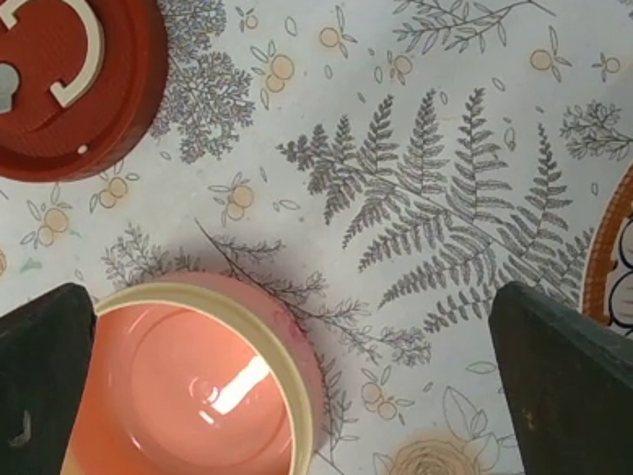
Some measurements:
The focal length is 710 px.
If you stretched a string from the spot at (x=464, y=210) straight to the spot at (x=573, y=61), how long would it be? Report lengths in centimeters. Answer in JSON.

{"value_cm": 7.5}

depth of the spot at (x=210, y=82)
Report lengths in centimeters. Answer in JSON.

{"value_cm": 31.3}

I need to know: is the spot at (x=558, y=238) over 10 cm from the camera? Answer in JSON.

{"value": true}

Taking depth into account, what's the distance between the spot at (x=370, y=25) and the spot at (x=432, y=355)? Report lengths in centimeters. Answer in JSON.

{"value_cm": 14.5}

Looking at this photo, what's the depth of the spot at (x=432, y=355)? Report lengths in centimeters. Answer in JSON.

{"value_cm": 31.1}

Is the spot at (x=573, y=61) further away from the camera than the spot at (x=129, y=220)? Answer in JSON.

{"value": false}

How far away does the spot at (x=370, y=25) sit from the point where this was shot? Report lengths in centimeters. Answer in JSON.

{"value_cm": 29.7}

